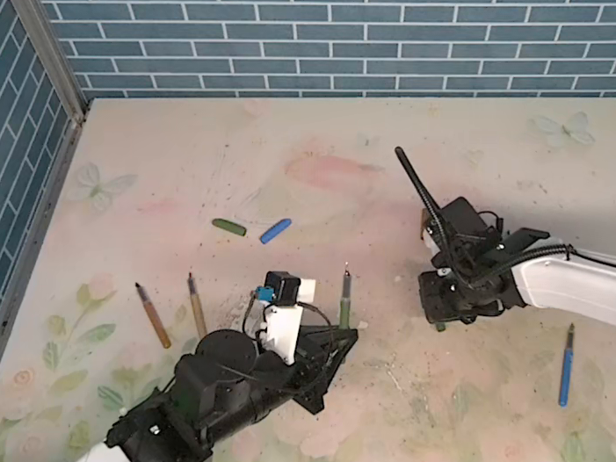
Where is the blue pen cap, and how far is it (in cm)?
(279, 227), 105.1 cm
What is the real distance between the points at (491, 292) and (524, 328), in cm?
28.6
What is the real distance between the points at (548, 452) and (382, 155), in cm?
55.2
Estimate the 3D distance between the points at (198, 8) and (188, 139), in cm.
24.2
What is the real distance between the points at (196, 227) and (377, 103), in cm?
41.4
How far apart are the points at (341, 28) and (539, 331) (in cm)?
59.9
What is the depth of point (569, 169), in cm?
114.8
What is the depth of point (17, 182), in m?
1.069
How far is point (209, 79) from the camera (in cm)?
123.6
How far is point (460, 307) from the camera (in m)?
0.832
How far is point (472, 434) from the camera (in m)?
0.852
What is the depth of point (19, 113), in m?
1.081
